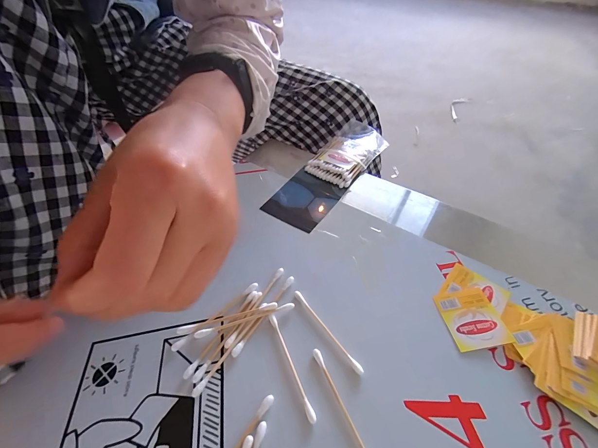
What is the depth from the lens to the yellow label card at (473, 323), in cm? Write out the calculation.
Opposite edges: (433, 297), (513, 341)
Real size across the view ~ 6.7 cm
Size in the image = sqrt((513 - 433)**2 + (341 - 297)**2) = 91 px
Focal length ~ 280 px
Depth = focal length * real size / size in the image = 280 * 6.7 / 91 = 20.6 cm
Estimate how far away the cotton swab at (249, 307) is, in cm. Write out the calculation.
Opposite edges: (280, 268), (224, 347)
Real size across the view ~ 7.3 cm
Size in the image = sqrt((280 - 224)**2 + (347 - 268)**2) = 97 px
Depth = focal length * real size / size in the image = 280 * 7.3 / 97 = 21.1 cm
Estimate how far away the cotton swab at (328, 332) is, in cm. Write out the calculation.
Opposite edges: (294, 292), (362, 374)
Real size across the view ~ 7.5 cm
Size in the image = sqrt((362 - 294)**2 + (374 - 292)**2) = 107 px
Depth = focal length * real size / size in the image = 280 * 7.5 / 107 = 19.6 cm
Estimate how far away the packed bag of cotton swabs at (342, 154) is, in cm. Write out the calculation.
Opposite edges: (373, 128), (321, 179)
Real size across the view ~ 9.0 cm
Size in the image = sqrt((373 - 321)**2 + (179 - 128)**2) = 73 px
Depth = focal length * real size / size in the image = 280 * 9.0 / 73 = 34.5 cm
